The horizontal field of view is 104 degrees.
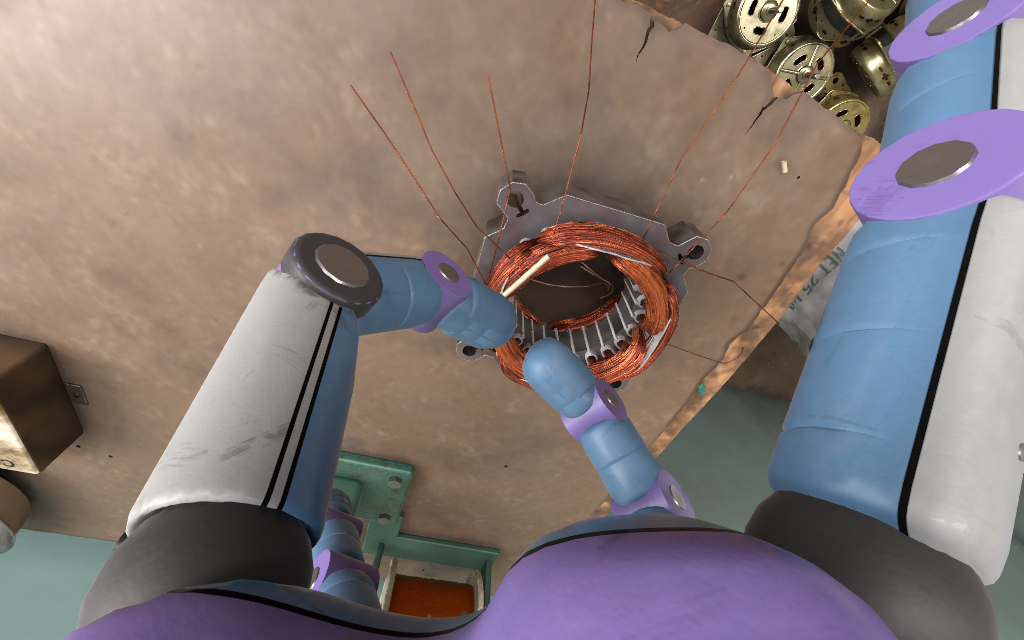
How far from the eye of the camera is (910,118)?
0.231 ft

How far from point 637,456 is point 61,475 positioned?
1.886 ft

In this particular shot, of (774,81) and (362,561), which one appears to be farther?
(774,81)

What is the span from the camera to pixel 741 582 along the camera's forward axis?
27mm

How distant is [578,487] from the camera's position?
16.50 inches

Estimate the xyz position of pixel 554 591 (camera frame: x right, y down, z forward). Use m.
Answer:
(0.003, 0.019, 0.029)

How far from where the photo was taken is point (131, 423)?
0.36 m

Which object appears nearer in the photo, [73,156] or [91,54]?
[91,54]

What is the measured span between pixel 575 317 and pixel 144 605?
271 mm

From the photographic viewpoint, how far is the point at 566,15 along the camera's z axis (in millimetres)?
193

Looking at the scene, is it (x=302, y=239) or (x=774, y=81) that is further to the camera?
(x=774, y=81)

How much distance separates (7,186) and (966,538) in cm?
41.4

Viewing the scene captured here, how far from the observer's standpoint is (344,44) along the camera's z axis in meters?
0.20

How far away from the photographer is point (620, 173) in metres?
0.24

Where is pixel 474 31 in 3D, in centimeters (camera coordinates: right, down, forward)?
(-1.8, -14.1, 19.7)

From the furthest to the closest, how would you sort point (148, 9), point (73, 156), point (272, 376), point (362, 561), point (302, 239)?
point (73, 156) → point (148, 9) → point (362, 561) → point (302, 239) → point (272, 376)

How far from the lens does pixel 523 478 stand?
0.41m

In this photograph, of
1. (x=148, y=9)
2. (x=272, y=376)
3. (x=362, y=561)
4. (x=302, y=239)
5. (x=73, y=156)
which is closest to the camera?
(x=272, y=376)

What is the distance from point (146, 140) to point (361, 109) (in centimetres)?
12.5

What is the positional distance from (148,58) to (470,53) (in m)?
0.16

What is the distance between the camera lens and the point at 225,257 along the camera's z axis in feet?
0.88

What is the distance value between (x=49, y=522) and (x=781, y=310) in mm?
780

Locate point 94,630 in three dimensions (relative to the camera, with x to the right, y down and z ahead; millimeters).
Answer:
(-37, 28, 36)
